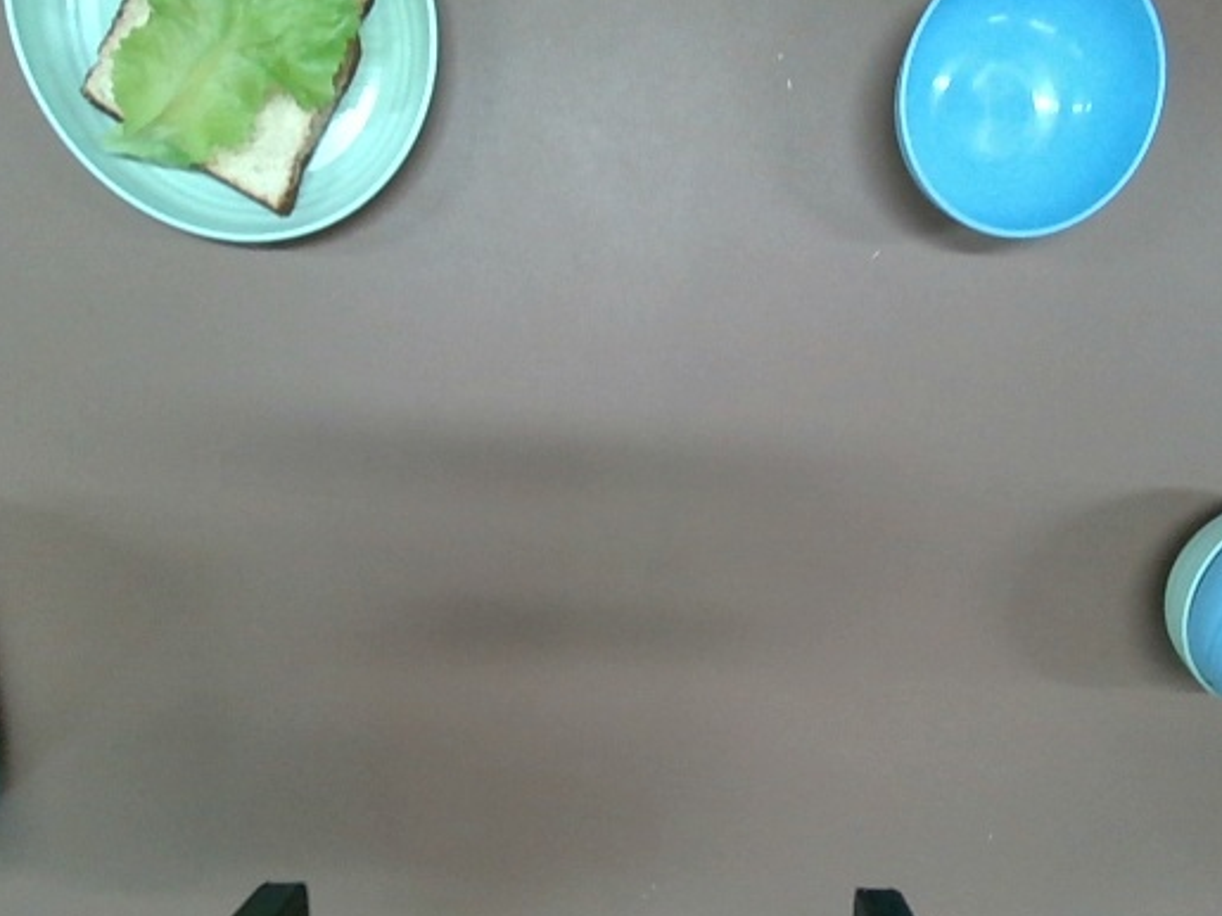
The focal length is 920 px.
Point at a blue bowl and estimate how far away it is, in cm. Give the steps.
Position in the image: (1028, 100)
Endpoints: (898, 109), (1161, 109)
Size in pixels = 1161 - 898 = 263 px
True size: about 13.1 cm
Distance from the camera = focal length * true size / size in pixels = 920 * 13.1 / 263 = 45.8 cm
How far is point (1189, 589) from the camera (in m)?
0.536
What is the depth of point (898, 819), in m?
0.621
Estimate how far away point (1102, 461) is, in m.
0.557
